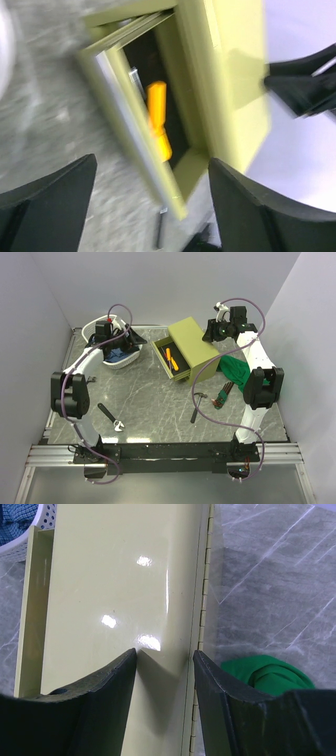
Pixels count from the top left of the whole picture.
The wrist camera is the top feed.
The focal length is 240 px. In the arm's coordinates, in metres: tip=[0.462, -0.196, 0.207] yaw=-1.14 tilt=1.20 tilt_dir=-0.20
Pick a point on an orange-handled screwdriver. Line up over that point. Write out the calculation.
Orange-handled screwdriver: pixel (158, 126)
Going straight down, the gripper lands at: (11, 144)
Error right in the image ≈ 0.118 m
Error up in the image ≈ 0.023 m
Image right, in the arm's axes = (cos(yaw), sin(yaw)) = (cos(-1.14), sin(-1.14)) = (0.418, -0.909)
Image up, in the arm's axes = (-sin(yaw), cos(yaw)) = (0.909, 0.418)
Move = error right × image right + error up × image up = 0.118 × (0.418, -0.909) + 0.023 × (0.909, 0.418) = (0.070, -0.098) m
Goal = tip + move = (0.462, -0.196) + (0.070, -0.098) = (0.532, -0.294) m
Length of the move = √(0.070² + (-0.098)²) = 0.120 m
Already lined up (within 0.02 m)? 0.120 ≥ 0.02, so no
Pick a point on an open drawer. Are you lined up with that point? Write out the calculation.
Open drawer: pixel (130, 129)
Going straight down, the gripper lands at: (11, 144)
Error right in the image ≈ 0.057 m
Error up in the image ≈ 0.019 m
Image right, in the arm's axes = (cos(yaw), sin(yaw)) = (cos(-1.14), sin(-1.14)) = (0.418, -0.909)
Image up, in the arm's axes = (-sin(yaw), cos(yaw)) = (0.909, 0.418)
Move = error right × image right + error up × image up = 0.057 × (0.418, -0.909) + 0.019 × (0.909, 0.418) = (0.041, -0.044) m
Goal = tip + move = (0.462, -0.196) + (0.041, -0.044) = (0.503, -0.240) m
Length of the move = √(0.041² + (-0.044)²) = 0.060 m
Lined up (within 0.02 m)? 0.060 ≥ 0.02, so no
